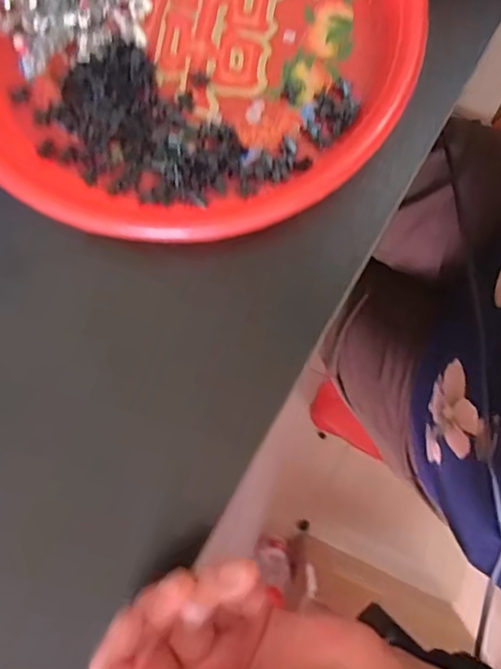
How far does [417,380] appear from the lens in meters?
0.399

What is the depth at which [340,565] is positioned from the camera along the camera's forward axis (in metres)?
0.922

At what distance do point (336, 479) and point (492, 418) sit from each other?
0.799 meters

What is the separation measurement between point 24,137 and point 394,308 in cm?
29.9

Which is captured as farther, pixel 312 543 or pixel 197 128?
pixel 312 543

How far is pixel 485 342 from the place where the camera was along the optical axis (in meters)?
0.331

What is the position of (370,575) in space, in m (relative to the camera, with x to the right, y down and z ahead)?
(0.203, 0.384, 0.935)

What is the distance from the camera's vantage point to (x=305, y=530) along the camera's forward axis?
1010mm

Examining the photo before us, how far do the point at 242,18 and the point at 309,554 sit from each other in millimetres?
846

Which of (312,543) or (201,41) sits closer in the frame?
(201,41)

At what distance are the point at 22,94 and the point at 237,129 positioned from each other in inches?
4.31

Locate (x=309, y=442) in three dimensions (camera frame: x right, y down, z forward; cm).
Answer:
(12.6, 21.0, 112.4)

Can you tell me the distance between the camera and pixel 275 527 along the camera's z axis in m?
1.007

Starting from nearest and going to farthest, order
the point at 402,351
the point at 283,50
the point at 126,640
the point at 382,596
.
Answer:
the point at 126,640
the point at 283,50
the point at 402,351
the point at 382,596

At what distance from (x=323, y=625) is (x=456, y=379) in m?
0.171

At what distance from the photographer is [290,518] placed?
1.025 m

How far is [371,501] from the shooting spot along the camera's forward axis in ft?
3.509

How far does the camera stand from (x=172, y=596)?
0.775 feet

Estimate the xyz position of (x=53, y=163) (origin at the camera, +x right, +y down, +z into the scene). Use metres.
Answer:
(-0.097, -0.086, 0.262)

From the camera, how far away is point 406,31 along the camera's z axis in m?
0.236

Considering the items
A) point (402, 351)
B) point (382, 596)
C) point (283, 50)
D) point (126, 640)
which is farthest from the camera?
point (382, 596)

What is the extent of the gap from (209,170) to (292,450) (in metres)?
0.917

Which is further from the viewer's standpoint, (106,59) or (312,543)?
(312,543)
